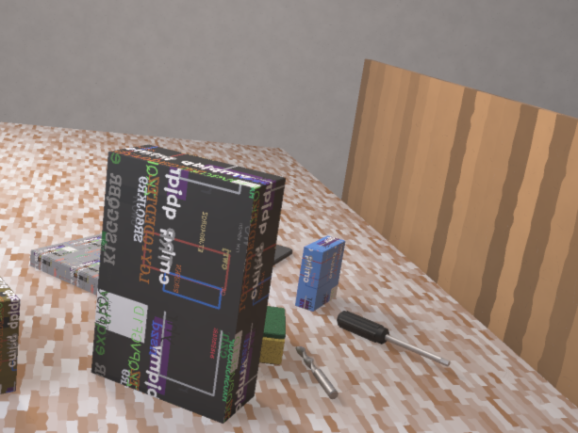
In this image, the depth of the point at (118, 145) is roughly 1733 mm.
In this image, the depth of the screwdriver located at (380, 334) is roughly 859 mm.
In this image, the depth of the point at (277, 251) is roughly 1120 mm.
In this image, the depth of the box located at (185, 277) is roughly 645 mm.
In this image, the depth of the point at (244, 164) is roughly 1732 mm.
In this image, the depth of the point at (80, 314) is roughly 833 mm.
